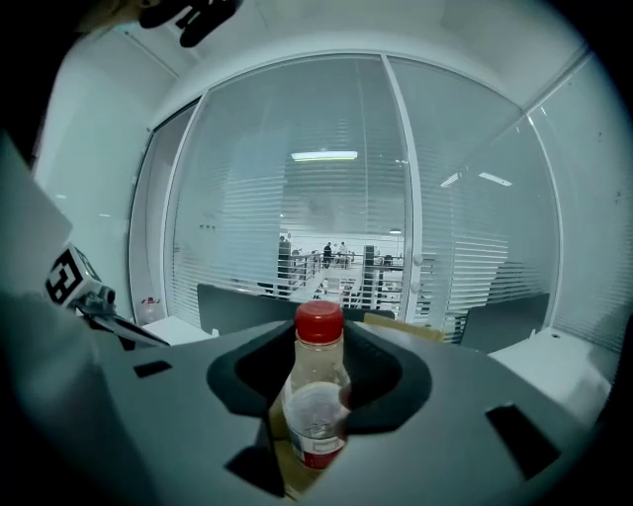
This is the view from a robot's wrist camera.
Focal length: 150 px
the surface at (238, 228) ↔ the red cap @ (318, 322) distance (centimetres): 64
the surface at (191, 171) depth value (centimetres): 66
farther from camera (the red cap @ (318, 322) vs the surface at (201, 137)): surface at (201, 137)
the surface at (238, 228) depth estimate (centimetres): 62
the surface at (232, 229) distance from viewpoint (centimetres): 62
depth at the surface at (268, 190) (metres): 0.59
